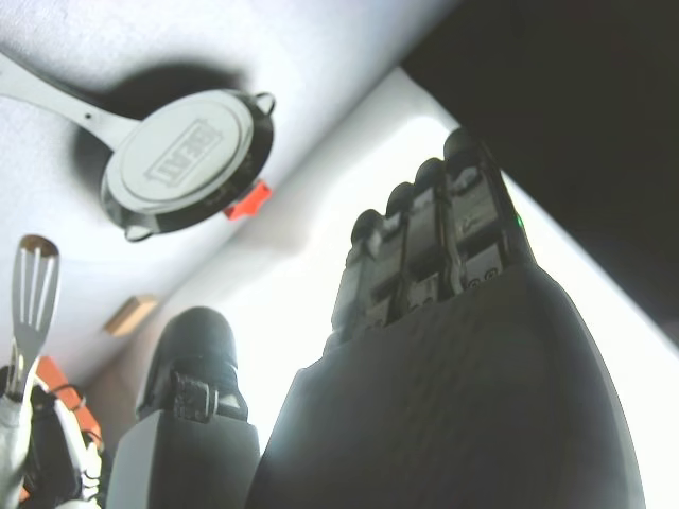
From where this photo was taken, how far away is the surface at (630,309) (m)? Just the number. 0.443
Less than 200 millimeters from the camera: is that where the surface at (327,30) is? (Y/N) N.
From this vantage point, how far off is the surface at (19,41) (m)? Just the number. 0.157
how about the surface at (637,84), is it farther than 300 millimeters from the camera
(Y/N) Y.
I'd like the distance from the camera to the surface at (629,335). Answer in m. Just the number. 0.437
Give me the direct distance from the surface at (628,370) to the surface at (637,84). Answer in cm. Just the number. 45.5
